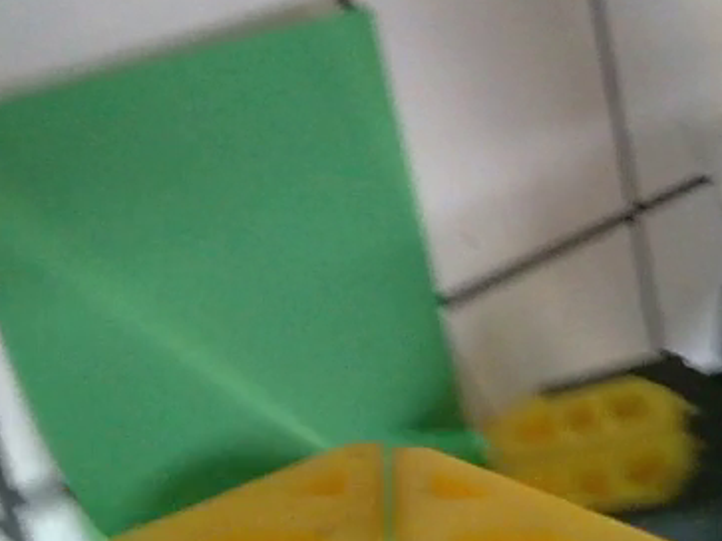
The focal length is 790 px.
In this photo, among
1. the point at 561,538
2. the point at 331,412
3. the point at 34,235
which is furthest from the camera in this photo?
the point at 331,412

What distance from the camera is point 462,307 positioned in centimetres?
21.2

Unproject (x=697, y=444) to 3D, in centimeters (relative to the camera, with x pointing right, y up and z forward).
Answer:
(7.5, -3.8, 17.7)

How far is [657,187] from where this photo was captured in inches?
10.47

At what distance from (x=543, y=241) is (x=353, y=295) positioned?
0.071 meters

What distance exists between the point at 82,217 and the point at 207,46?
44 millimetres

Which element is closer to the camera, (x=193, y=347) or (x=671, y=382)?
(x=193, y=347)

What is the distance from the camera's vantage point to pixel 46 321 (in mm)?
148

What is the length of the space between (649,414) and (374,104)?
0.327 feet

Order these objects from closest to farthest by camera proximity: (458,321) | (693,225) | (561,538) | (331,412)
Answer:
(561,538) → (331,412) → (458,321) → (693,225)

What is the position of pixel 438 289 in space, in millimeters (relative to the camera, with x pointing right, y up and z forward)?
(20, -5, 207)

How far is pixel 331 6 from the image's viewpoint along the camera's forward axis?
0.596 ft

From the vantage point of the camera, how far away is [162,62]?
6.20 inches

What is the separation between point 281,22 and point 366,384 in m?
0.088

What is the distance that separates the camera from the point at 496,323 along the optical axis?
0.221 meters

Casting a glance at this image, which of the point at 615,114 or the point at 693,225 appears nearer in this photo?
the point at 615,114

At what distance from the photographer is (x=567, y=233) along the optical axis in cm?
23.8

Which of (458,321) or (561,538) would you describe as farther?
(458,321)

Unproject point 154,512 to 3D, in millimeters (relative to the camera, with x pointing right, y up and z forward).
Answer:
(-41, -48, 163)

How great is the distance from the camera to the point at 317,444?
0.612 feet

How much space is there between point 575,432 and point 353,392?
0.185 feet

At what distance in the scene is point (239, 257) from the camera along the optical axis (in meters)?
0.171

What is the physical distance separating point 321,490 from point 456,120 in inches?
5.69
